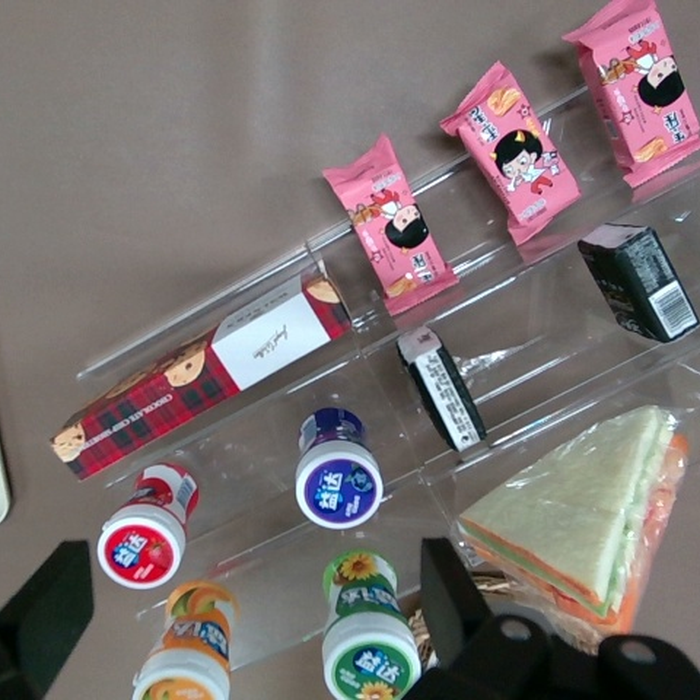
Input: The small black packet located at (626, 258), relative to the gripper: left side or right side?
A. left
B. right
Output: B
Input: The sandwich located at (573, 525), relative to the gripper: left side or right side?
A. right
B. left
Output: A
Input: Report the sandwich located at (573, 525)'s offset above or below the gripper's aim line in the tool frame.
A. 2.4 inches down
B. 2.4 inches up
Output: A
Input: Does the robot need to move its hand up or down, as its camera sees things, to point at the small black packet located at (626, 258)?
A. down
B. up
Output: B
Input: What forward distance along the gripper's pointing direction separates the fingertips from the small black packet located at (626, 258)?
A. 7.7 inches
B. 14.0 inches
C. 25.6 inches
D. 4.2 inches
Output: A
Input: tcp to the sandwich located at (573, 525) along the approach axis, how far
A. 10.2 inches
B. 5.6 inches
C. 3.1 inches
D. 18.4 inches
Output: B
